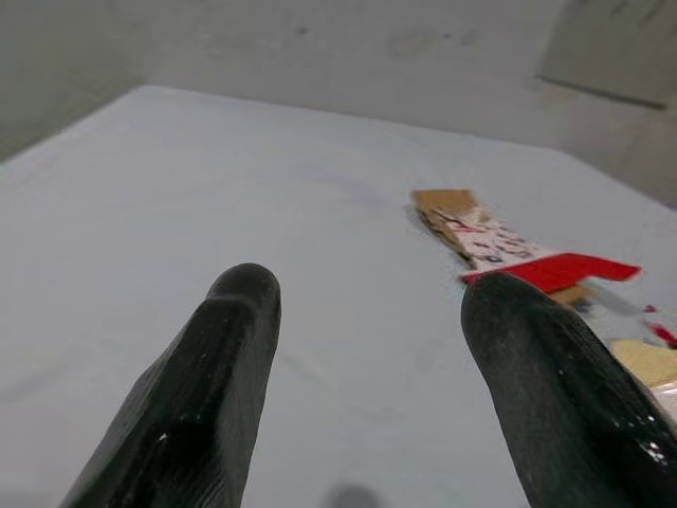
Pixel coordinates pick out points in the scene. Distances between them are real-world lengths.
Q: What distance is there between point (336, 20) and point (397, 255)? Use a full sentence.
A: The direct distance between point (336, 20) and point (397, 255) works out to 67.2 cm.
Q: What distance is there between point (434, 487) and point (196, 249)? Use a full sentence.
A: The direct distance between point (434, 487) and point (196, 249) works out to 20.0 cm.
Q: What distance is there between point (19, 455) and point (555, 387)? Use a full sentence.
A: The direct distance between point (19, 455) and point (555, 387) works out to 16.7 cm.
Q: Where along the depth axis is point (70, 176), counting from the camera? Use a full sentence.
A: Point (70, 176) is at a depth of 35.0 cm.
